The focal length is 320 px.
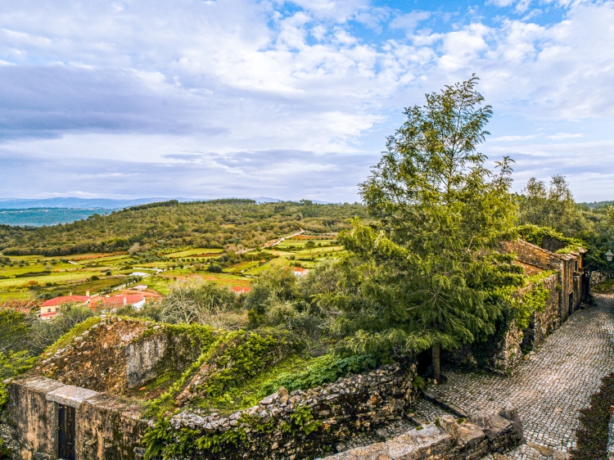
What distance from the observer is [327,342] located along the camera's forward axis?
14250 mm

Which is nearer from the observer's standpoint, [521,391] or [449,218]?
[449,218]

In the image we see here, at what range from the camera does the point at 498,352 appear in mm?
11117

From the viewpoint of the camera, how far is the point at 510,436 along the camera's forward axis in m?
7.20

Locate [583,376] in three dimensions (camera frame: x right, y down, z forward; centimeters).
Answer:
(938, 499, 1083)

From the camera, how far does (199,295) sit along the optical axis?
106 ft

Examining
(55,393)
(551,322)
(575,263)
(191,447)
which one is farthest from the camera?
(575,263)

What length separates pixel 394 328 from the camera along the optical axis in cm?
889

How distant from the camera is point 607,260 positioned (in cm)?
1964

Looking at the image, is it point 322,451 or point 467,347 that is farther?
point 467,347

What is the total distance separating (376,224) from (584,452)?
7.07m

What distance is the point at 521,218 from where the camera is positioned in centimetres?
3434

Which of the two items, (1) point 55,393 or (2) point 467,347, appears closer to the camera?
(1) point 55,393

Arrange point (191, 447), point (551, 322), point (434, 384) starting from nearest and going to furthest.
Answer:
point (191, 447) → point (434, 384) → point (551, 322)

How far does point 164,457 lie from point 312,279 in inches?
940

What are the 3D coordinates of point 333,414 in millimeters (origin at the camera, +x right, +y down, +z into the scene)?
(664, 4604, 7957)

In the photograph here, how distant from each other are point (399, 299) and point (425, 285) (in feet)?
2.88

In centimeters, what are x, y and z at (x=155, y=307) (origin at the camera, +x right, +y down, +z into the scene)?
(-1399, 713, 2939)

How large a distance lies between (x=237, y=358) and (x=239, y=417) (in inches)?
142

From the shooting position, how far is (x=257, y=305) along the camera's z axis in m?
30.2

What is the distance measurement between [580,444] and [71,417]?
12628 millimetres

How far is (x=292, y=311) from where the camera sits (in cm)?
2397

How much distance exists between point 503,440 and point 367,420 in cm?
306
